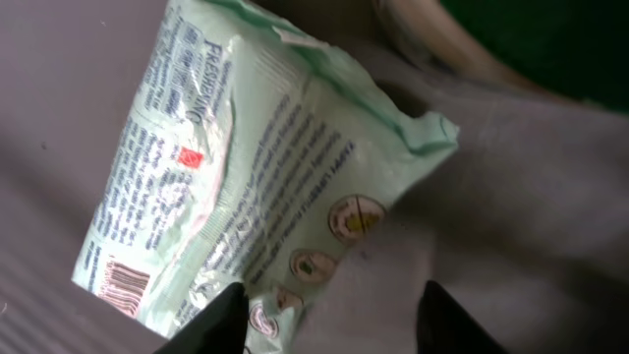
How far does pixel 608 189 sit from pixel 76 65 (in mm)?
168

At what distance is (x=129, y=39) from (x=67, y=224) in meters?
0.084

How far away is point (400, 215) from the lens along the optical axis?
0.101 meters

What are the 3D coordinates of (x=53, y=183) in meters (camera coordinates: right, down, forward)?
(-0.104, 0.002, 0.126)

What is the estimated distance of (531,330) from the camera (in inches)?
4.07

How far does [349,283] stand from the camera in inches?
4.49

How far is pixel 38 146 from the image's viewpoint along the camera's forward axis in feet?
0.396

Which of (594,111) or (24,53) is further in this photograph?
(24,53)

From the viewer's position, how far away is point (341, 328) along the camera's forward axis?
4.77 inches

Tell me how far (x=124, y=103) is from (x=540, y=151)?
131mm

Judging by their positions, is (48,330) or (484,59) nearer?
(484,59)

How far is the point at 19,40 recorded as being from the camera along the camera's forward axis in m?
0.108

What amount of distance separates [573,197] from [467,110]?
0.129 ft

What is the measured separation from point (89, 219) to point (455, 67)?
14.4 centimetres

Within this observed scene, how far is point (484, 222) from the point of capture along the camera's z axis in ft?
0.320

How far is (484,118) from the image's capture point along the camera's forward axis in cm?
8.9

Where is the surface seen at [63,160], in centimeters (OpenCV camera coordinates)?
(-9.7, -0.7, 12.1)

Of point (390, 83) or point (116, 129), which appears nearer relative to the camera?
point (390, 83)

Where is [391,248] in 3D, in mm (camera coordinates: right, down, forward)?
(25, 23, 106)

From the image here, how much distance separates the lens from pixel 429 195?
0.320ft

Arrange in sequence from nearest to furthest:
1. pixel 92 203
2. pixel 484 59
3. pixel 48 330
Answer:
pixel 484 59, pixel 92 203, pixel 48 330

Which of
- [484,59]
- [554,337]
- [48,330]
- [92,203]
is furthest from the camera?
[48,330]
